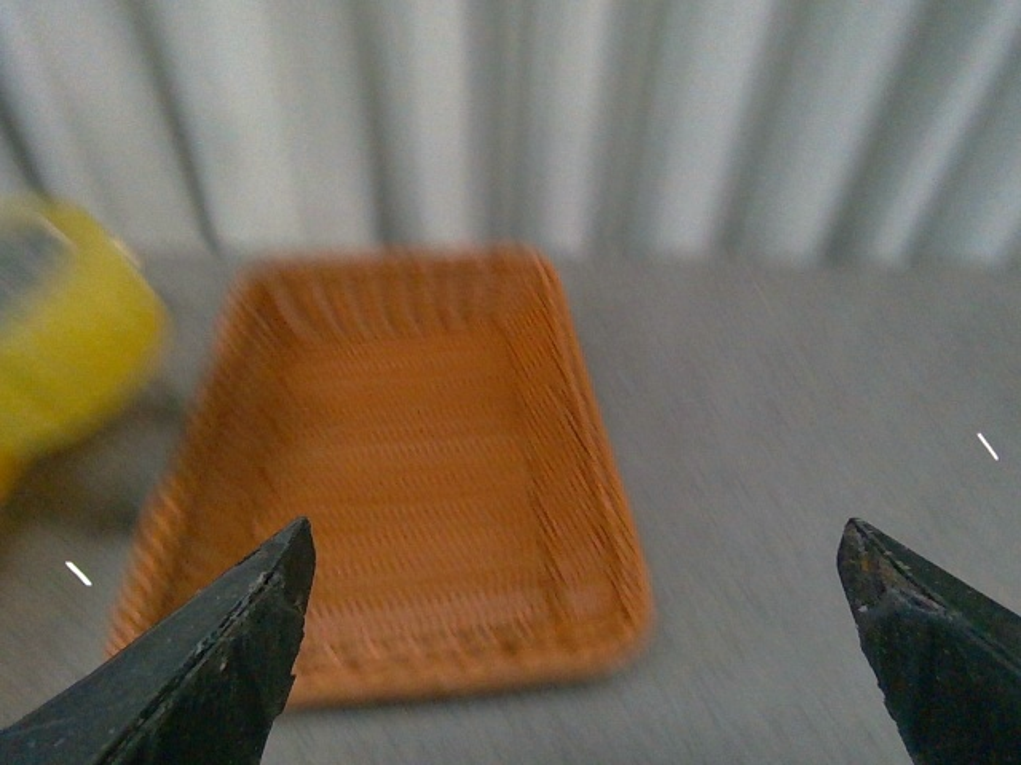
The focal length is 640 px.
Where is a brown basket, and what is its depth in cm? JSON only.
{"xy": [402, 402], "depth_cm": 50.4}
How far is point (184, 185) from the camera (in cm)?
58.3
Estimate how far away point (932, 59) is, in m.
0.542
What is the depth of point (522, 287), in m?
0.540
